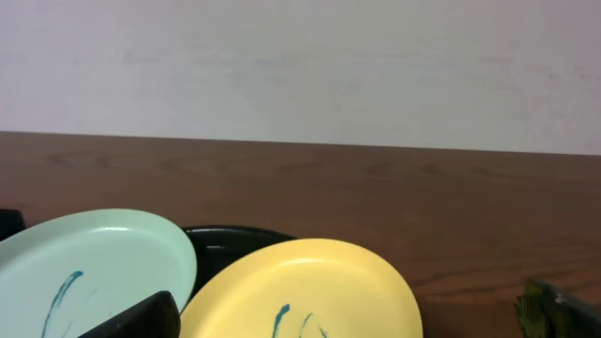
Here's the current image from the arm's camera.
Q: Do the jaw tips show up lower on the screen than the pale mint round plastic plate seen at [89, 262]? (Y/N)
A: Y.
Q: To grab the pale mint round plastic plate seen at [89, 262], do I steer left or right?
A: From what I can see, left.
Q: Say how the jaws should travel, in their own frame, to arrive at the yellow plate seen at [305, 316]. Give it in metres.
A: Shift 0.028m left, 0.138m down and 0.137m forward.
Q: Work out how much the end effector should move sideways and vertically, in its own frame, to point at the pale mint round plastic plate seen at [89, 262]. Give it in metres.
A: Move the gripper 0.232m left and 0.124m down.
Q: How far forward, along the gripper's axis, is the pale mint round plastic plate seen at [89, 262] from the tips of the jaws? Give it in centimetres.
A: Roughly 18.6cm ahead of the tips.
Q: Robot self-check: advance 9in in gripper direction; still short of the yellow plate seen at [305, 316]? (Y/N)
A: N
